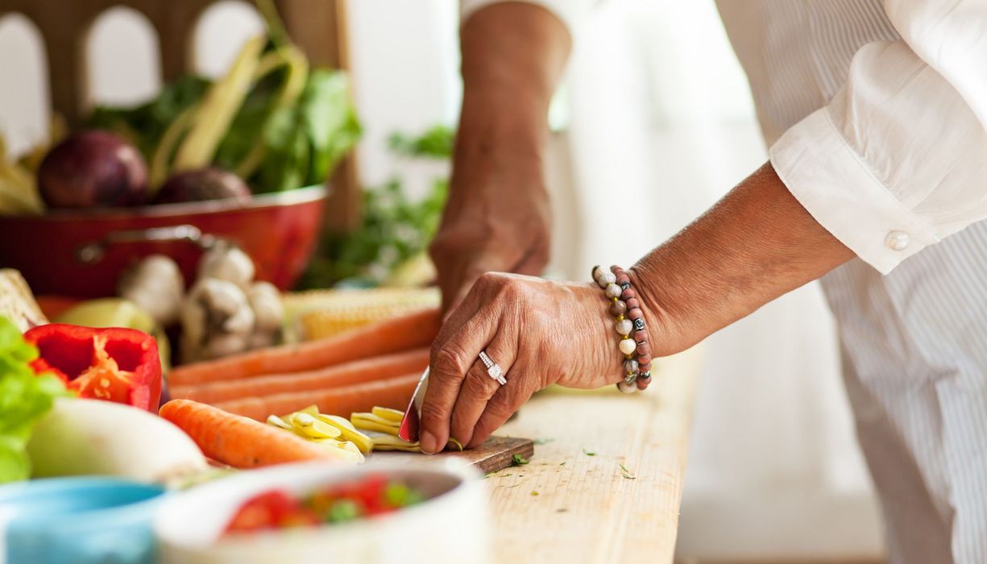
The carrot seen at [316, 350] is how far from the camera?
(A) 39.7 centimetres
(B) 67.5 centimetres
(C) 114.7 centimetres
C

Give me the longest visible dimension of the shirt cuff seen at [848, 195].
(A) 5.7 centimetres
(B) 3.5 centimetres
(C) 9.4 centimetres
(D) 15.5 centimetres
C

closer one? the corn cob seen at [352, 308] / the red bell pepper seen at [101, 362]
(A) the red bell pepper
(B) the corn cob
A

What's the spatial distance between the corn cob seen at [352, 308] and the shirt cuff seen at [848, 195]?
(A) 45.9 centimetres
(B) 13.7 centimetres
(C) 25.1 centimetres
A

